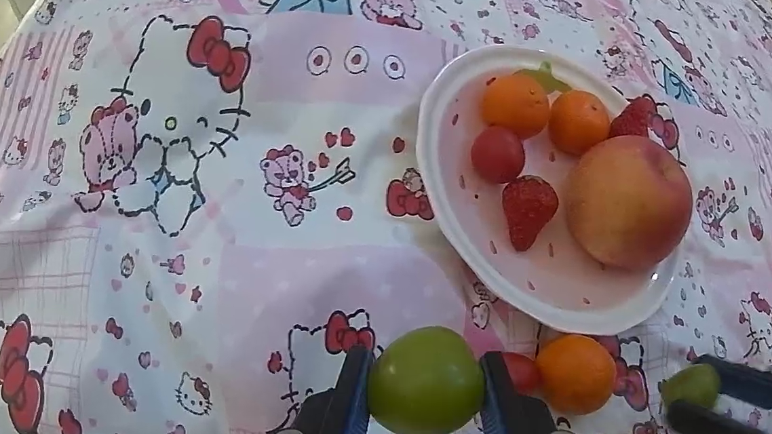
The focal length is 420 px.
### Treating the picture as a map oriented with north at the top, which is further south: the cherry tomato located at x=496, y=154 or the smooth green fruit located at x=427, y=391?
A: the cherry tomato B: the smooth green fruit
B

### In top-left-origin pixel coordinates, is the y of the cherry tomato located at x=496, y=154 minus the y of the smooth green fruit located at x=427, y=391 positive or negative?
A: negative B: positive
A

